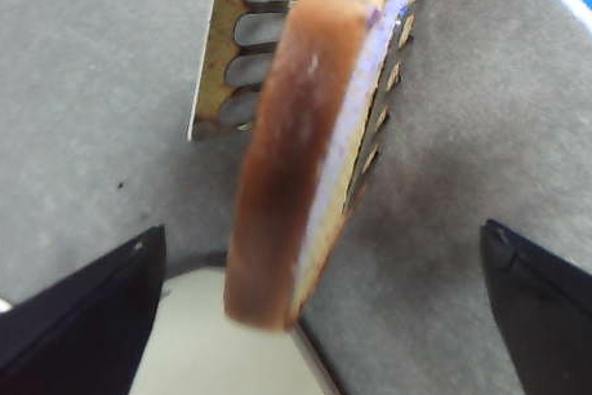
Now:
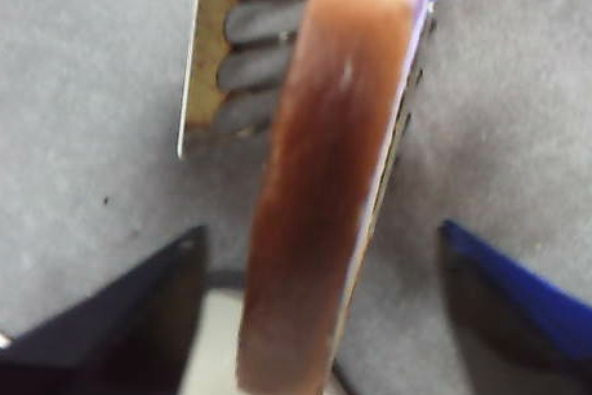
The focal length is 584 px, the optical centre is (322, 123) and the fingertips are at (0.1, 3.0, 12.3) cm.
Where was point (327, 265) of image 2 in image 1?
[292, 206]
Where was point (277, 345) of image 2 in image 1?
[253, 270]
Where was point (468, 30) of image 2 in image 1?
[440, 45]
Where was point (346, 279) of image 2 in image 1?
[308, 219]
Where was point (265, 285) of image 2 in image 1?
[244, 222]
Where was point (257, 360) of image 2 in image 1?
[237, 283]
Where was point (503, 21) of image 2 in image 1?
[469, 39]
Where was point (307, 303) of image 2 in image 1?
[277, 234]
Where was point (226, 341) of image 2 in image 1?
[220, 311]
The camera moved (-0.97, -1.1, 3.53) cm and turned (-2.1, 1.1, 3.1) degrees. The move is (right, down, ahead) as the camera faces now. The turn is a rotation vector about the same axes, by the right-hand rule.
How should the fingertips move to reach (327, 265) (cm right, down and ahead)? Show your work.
Match in image 1: (292, 206)
Lens distortion: small
Without the rotation = (292, 206) rotated by (2.1, -1.1, -3.1) degrees = (285, 186)
Disparity in y = 186 - 265 = -79 px
Pixels from centre = 186 - 123 = 63 px
Depth = (focal length × move down - pixels from centre × move ahead) / disparity = (584 × (-1.1) - 63 × 3.53) / (-79) = (-642.4 - 222.39) / (-79) = -864.79 / (-79) = 10.9 cm
Right of the camera = (x - centre x) × depth / focal length = (327 - 322) × 10.9 / 584 = 0.1 cm
Down from the camera = (y - centre y) × depth / focal length = (265 - 123) × 10.9 / 584 = 2.7 cm
Offset = (right, down, depth) - fingertips = (0.1, 2.7, 10.9) - (0.1, 3.0, 12.3) = (0.0, -0.3, -1.4) cm
Is that point where the fingertips would close? yes
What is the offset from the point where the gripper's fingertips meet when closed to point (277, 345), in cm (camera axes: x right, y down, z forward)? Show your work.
Match in image 1: (253, 270)
Lens distortion: small
Without the rotation = (253, 270) rotated by (2.1, -1.1, -3.1) degrees = (250, 252)
Disparity in y = 252 - 345 = -93 px
Pixels from centre = 252 - 123 = 129 px
Depth = (focal length × move down - pixels from centre × move ahead) / disparity = (584 × (-1.1) - 129 × 3.53) / (-93) = (-642.4 - 455.37) / (-93) = -1097.77 / (-93) = 11.8 cm
Right of the camera = (x - centre x) × depth / focal length = (277 - 322) × 11.8 / 584 = -0.9 cm
Down from the camera = (y - centre y) × depth / focal length = (345 - 123) × 11.8 / 584 = 4.5 cm
Offset = (right, down, depth) - fingertips = (-0.9, 4.5, 11.8) - (0.1, 3.0, 12.3) = (-1.0, 1.5, -0.5) cm
Is that point where the fingertips would close? maybe
